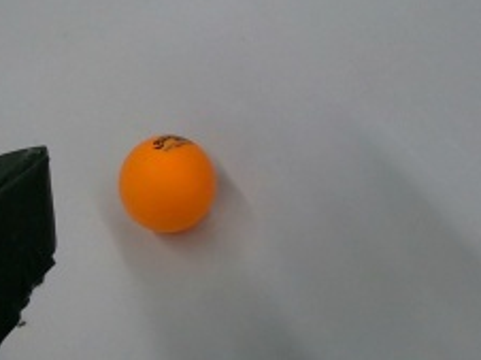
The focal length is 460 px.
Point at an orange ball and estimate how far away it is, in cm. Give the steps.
Pixel: (167, 175)
Edges: (124, 162), (210, 205)
Size in the image = √((210 - 124)² + (205 - 162)²) = 96 px
True size ≈ 3.8 cm
Distance = focal length × true size / size in the image = 460 × 3.8 / 96 = 18.2 cm
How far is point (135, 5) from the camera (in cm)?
28.5
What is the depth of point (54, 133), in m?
0.23
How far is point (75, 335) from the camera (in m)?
0.18
